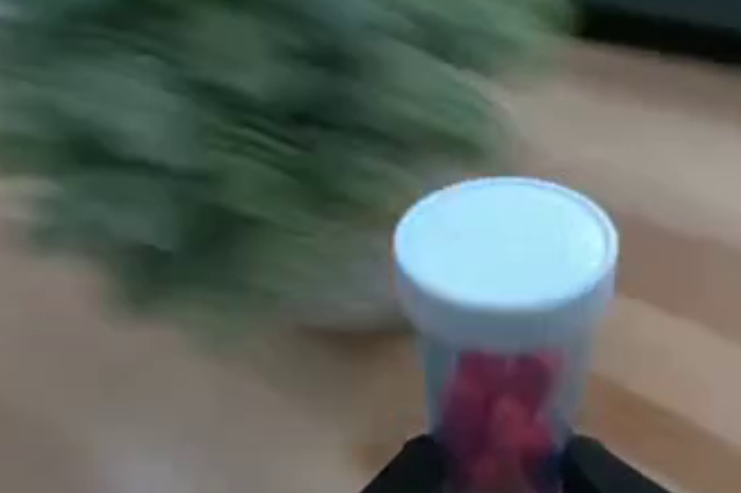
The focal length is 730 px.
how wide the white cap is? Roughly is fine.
24 mm

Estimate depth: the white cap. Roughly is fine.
83 mm

